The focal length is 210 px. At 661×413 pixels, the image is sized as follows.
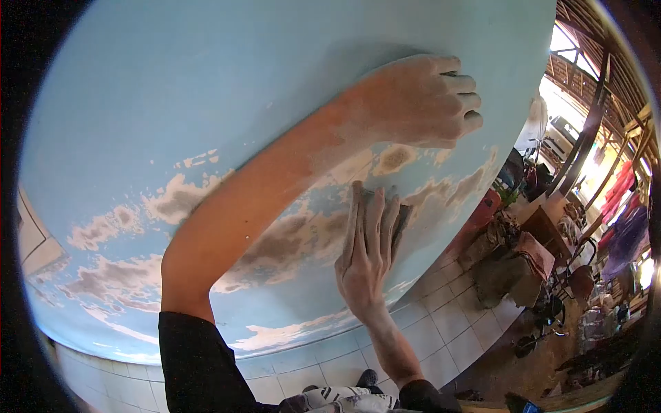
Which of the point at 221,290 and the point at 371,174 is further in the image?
the point at 221,290

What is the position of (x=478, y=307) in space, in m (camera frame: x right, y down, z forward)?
(1.132, 0.799, 1.353)

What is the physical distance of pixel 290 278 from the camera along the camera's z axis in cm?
36.6

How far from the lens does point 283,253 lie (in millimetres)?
297

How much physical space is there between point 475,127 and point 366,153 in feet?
0.374

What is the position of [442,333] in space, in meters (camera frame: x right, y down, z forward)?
(0.779, 0.949, 1.305)

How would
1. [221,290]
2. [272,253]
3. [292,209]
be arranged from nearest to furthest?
[292,209], [272,253], [221,290]

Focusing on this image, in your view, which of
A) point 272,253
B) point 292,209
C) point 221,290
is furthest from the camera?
point 221,290

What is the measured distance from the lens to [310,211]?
25.2cm

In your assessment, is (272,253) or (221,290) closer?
(272,253)

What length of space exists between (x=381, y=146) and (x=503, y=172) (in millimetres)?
1951

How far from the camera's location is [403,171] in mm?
262

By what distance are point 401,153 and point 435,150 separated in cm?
6.0

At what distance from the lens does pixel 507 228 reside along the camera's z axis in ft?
4.833

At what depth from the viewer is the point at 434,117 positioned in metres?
0.139

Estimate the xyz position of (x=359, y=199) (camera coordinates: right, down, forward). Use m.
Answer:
(0.020, -0.014, 0.243)

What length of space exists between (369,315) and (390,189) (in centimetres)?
18.3

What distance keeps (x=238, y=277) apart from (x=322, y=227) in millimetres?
162

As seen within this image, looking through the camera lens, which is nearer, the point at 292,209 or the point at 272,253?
the point at 292,209

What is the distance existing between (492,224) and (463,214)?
1.368 meters

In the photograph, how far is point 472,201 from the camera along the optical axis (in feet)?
1.542

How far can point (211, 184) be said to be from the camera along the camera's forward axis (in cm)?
16.5

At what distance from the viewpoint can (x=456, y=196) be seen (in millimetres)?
400
